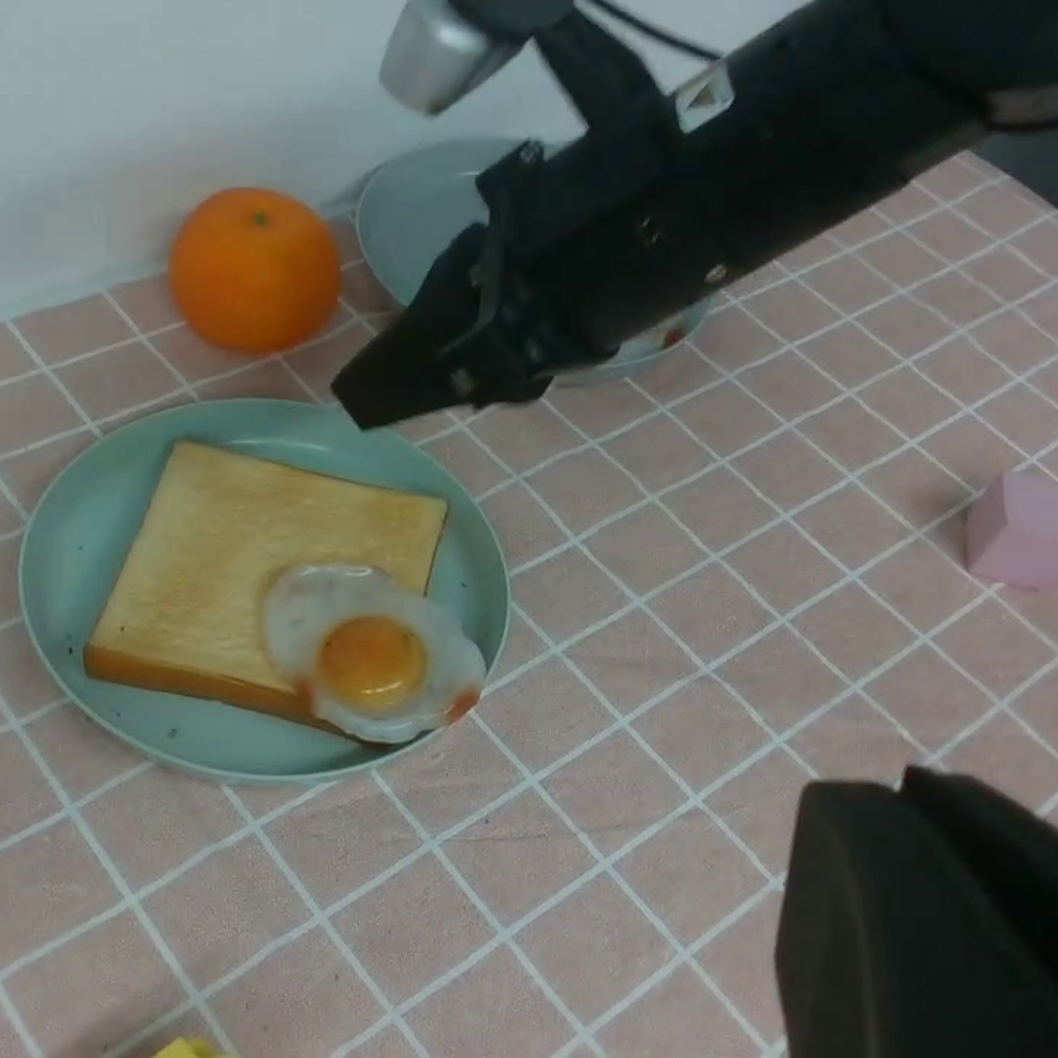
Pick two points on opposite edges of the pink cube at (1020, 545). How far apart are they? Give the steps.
Physical span: about 5.3 cm
Opposite edges: (1011, 585), (1038, 477)
Apparent span = sqrt((1038 - 1011)^2 + (585 - 477)^2) = 111 px
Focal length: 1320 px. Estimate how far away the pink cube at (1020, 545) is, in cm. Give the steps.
Distance = focal length * physical span / apparent span = 1320 * 5.3 / 111 = 63.0 cm
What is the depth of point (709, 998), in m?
0.453
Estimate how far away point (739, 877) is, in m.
0.488
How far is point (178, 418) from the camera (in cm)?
56.3
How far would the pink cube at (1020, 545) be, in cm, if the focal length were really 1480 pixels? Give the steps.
Distance = focal length * physical span / apparent span = 1480 * 5.3 / 111 = 70.7 cm
